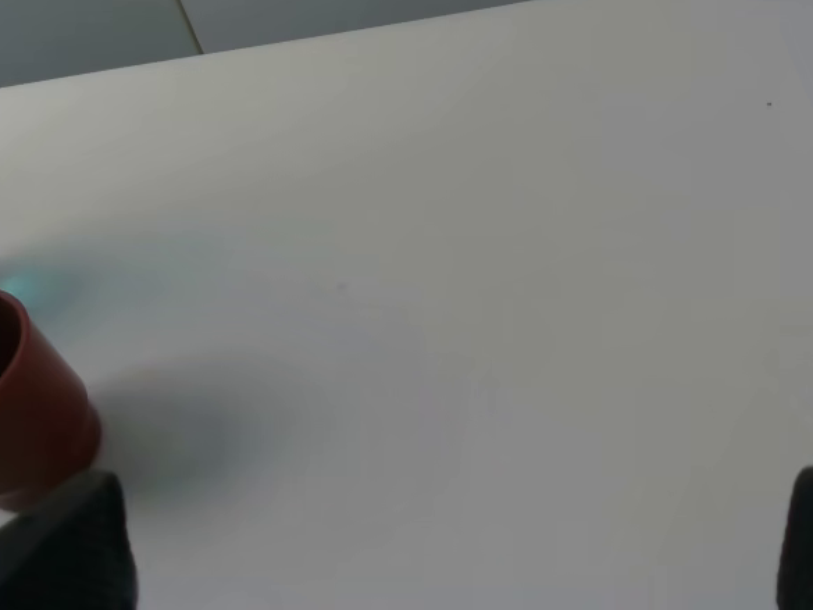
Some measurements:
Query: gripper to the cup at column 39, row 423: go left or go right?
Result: left
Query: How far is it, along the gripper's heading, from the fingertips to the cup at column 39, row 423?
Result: around 0.215 meters
